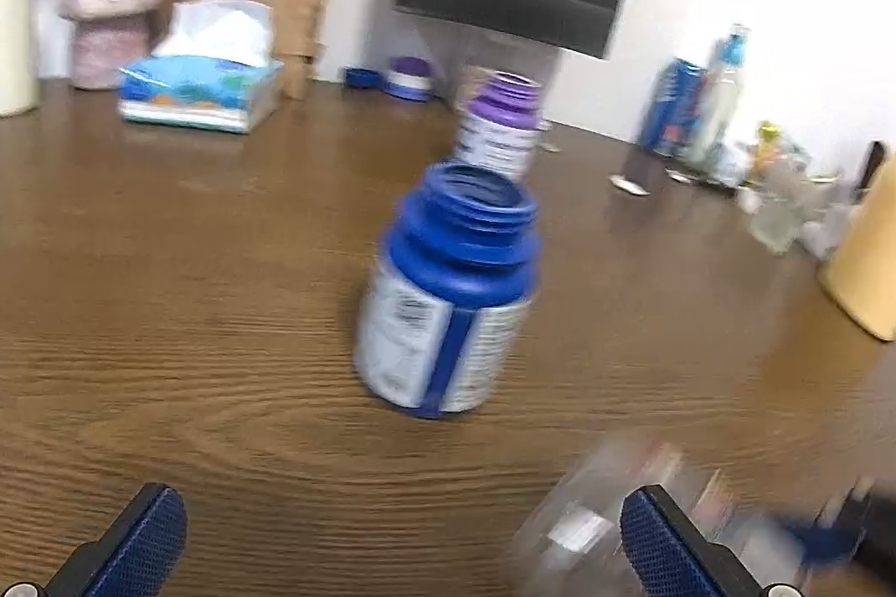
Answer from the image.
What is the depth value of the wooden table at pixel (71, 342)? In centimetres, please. ~21.7cm
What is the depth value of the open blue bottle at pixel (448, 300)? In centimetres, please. ~18.6cm
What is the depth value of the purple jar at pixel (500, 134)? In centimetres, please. ~38.9cm
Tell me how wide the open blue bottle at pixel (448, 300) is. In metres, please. ~0.060m
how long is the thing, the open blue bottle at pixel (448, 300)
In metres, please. ~0.106m
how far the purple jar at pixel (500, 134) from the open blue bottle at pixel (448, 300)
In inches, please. ~10.3in
